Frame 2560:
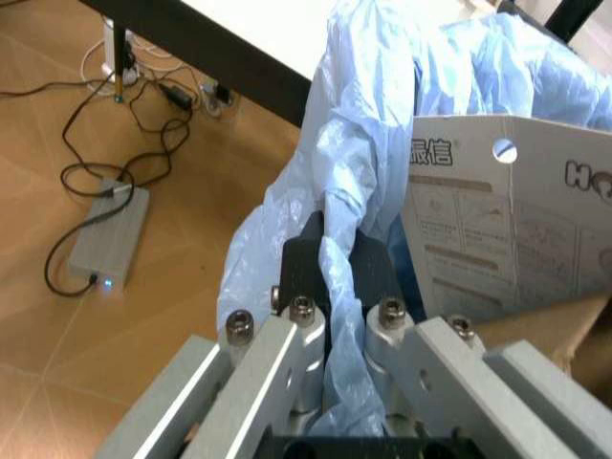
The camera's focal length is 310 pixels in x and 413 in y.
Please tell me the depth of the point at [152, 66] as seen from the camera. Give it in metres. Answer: The depth of the point at [152, 66] is 1.326 meters.
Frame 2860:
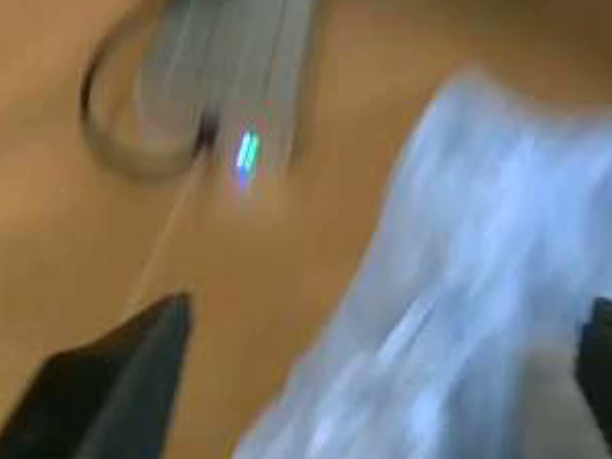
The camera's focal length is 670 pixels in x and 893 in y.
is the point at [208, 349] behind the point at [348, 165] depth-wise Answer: no
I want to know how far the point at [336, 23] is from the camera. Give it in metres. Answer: Relative to the camera, the point at [336, 23] sits at a depth of 0.734 meters.
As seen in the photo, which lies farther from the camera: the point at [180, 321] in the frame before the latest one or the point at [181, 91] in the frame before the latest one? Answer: For the point at [180, 321] in the frame before the latest one versus the point at [181, 91] in the frame before the latest one, the deeper object is the point at [181, 91] in the frame before the latest one.
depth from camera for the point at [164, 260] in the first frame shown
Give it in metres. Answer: The scene depth at the point at [164, 260] in the first frame shown is 0.940 meters.
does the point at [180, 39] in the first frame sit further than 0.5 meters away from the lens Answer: no
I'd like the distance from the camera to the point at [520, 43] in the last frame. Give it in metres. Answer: From the look of it, the point at [520, 43] in the last frame is 0.753 meters from the camera.
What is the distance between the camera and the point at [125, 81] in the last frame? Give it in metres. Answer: The point at [125, 81] in the last frame has a depth from the camera of 0.640 meters.
